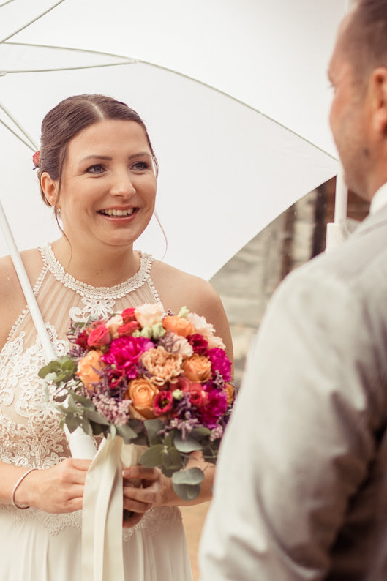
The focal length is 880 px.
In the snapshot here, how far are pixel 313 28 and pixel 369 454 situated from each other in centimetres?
204

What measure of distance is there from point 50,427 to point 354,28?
1.52 metres

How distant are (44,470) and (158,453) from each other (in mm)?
448

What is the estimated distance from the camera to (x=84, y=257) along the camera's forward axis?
2680 mm

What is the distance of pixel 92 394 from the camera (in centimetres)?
197

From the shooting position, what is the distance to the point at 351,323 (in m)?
1.12

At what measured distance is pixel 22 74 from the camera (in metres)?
3.05

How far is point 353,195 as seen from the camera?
27.7ft

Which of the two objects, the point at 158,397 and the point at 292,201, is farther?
the point at 292,201

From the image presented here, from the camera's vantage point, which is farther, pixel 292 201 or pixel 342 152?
pixel 292 201

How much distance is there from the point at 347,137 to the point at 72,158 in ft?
4.67

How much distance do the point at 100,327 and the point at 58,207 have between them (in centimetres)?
76

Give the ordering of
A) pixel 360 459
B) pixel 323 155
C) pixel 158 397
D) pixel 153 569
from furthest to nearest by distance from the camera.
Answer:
pixel 323 155 → pixel 153 569 → pixel 158 397 → pixel 360 459

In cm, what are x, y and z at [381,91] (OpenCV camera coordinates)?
(26, -28, 126)

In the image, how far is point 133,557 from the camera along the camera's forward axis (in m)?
2.47

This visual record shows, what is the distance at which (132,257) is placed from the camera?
2764 millimetres

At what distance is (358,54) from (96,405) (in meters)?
1.00

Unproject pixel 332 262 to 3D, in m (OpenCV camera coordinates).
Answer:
(0.19, -0.04, 1.18)

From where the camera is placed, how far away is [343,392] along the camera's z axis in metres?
1.10

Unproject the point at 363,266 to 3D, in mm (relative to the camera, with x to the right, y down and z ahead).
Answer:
(222, -31, 1158)

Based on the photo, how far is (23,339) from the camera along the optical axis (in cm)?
253

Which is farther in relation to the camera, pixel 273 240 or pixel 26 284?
pixel 273 240

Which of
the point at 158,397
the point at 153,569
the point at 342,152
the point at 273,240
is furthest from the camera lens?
the point at 273,240
